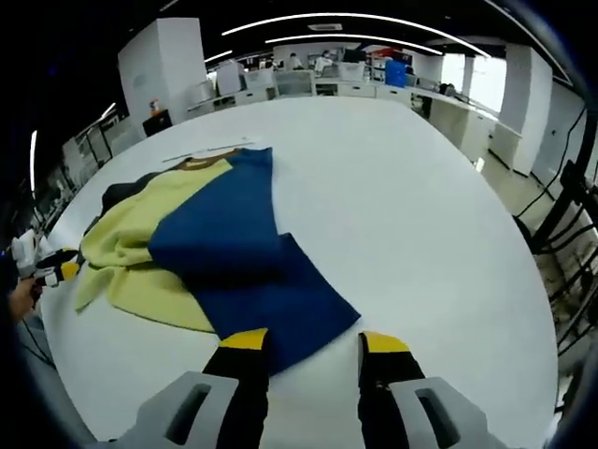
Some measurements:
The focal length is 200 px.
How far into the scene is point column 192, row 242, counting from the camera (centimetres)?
Point column 192, row 242 sits about 13.3 centimetres away.

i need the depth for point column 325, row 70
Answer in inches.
Looks like 104.5 inches.

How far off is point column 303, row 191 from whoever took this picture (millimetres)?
Approximately 223 millimetres.

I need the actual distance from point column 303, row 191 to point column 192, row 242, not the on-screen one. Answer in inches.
Somewhere around 5.3 inches.

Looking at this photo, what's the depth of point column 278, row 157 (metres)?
0.289 metres.

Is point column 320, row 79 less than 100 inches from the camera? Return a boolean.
true

